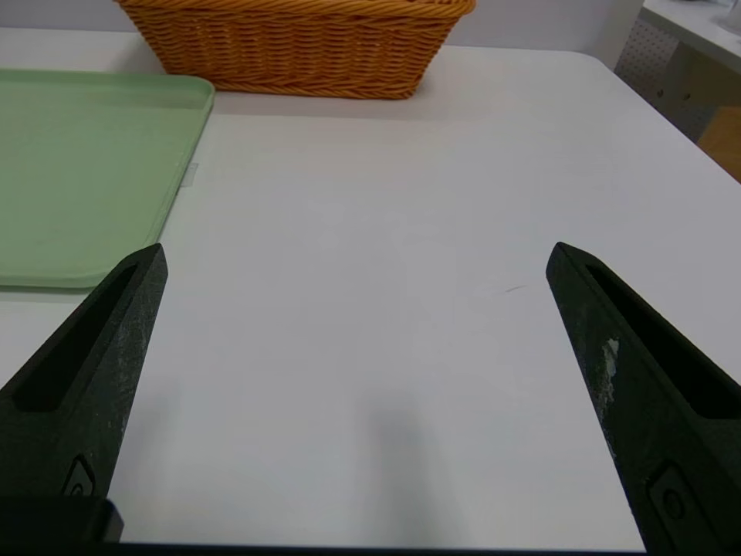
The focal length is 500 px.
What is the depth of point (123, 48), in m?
0.531
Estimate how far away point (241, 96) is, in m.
0.449
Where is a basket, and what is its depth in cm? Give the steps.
Pixel: (350, 49)
Endpoints: (153, 49), (438, 49)
Apparent size = 438 - 153 = 285 px
Physical size ≈ 24.1 cm
Depth = focal length · physical size / apparent size = 500 · 24.1 / 285 = 42.3 cm
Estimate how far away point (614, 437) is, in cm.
8.9
